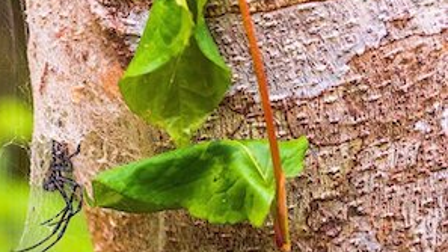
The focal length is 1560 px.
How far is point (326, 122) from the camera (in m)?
0.462
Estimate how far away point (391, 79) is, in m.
0.459
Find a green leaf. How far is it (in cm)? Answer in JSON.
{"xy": [180, 39], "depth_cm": 42.9}
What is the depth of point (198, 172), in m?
0.449
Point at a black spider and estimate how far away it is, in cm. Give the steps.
Pixel: (65, 190)
Edges: (46, 251), (67, 145)
Span in pixels = √((67 - 46)² + (251 - 145)²) = 108 px
True span ≈ 3.6 cm
Distance from the camera = focal length × true span / span in pixels = 1560 × 3.6 / 108 = 52.0 cm
